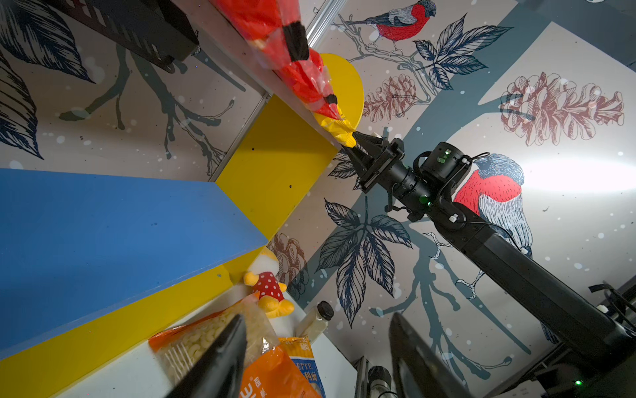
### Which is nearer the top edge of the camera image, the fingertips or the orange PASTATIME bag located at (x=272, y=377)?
the fingertips

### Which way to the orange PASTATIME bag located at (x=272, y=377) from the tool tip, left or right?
left

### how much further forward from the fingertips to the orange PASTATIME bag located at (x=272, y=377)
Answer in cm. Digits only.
13.5

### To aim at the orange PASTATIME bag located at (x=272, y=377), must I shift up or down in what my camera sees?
down

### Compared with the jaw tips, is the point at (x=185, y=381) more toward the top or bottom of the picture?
bottom

